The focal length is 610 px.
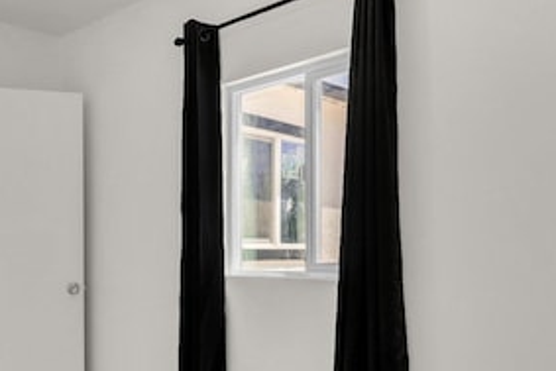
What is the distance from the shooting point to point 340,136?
2.65 m

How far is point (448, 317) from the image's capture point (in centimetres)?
216

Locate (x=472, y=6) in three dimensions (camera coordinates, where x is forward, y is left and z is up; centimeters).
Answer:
(221, -64, 59)

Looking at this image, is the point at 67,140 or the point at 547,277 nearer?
the point at 547,277

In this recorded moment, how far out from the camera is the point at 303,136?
9.12ft

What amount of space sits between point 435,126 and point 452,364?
0.83 m

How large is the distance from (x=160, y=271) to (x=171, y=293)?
151mm

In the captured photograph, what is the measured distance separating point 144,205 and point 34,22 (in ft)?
4.83

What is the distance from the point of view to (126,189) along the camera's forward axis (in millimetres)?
3455

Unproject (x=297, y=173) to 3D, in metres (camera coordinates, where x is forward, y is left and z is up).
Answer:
(2.81, -0.08, 0.04)

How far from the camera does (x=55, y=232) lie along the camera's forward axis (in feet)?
11.7

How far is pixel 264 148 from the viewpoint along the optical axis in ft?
9.77

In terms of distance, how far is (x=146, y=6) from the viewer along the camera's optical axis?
3451 millimetres

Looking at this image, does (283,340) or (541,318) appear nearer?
(541,318)

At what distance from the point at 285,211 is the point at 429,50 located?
941 millimetres

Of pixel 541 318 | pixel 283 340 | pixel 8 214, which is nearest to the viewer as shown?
pixel 541 318

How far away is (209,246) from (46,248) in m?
1.28

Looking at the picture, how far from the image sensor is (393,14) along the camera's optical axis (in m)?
2.35

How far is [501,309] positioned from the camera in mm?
2046

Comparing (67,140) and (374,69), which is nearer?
(374,69)

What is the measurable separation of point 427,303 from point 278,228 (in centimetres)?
86

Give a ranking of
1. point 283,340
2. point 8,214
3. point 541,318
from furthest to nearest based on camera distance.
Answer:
point 8,214 → point 283,340 → point 541,318

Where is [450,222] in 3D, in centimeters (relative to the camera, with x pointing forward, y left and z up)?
(218, -58, -14)
